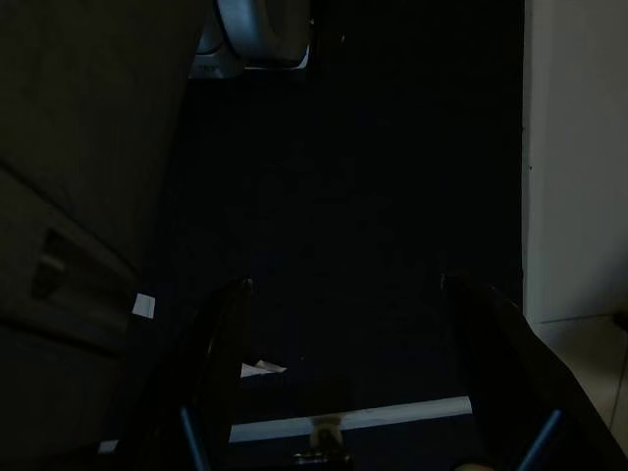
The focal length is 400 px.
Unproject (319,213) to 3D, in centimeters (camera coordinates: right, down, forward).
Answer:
(1.0, -2.7, 56.8)

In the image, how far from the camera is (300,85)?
490 mm

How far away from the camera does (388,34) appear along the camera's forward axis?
17.87 inches

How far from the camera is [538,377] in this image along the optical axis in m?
0.07

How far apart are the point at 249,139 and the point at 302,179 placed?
0.287 feet

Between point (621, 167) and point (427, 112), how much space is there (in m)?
0.28

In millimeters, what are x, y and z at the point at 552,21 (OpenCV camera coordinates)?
(275, -242, 454)

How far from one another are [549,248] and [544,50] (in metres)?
0.29

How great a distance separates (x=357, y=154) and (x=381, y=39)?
0.14m

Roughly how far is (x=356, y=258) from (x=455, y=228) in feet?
0.49

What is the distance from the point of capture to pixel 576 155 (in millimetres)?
526

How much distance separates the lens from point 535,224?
578 millimetres

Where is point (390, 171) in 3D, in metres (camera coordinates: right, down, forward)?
(0.105, -0.083, 0.539)

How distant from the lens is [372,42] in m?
0.46

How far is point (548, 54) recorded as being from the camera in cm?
46.9

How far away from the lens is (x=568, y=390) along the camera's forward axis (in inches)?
2.79

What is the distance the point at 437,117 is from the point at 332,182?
0.518 ft

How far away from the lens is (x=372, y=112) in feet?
1.64
